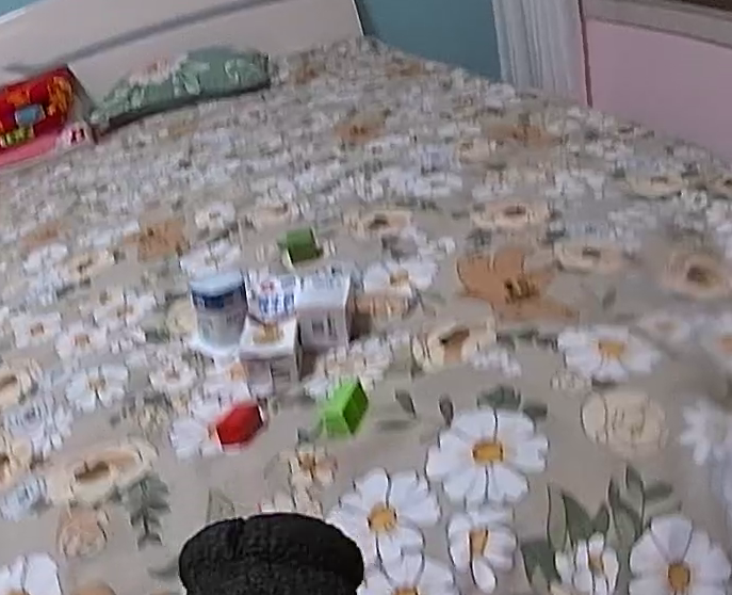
### What's the z-distance of the surface at [494, 54] from the camera in m?
2.45 m

### Estimate the true distance between the surface at [494, 54] and the surface at [31, 186]. Use m.
1.79 m

### i need the depth for the surface at [607, 321]
Use m.
0.54 m

### From this vantage point, how far off is the surface at [322, 86] in m?
1.69 m

### How far does the surface at [717, 77] lie from the point of view of this shot in m?
1.54 m

### which is nearer, the surface at [31, 186] or the surface at [149, 469]
the surface at [149, 469]

### In three-dimensional space, how far apart are the surface at [38, 589] and the surface at [607, 321] in m?
0.50 m

### Estimate the distance from the camera to the surface at [38, 589]. Use m.
0.36 m

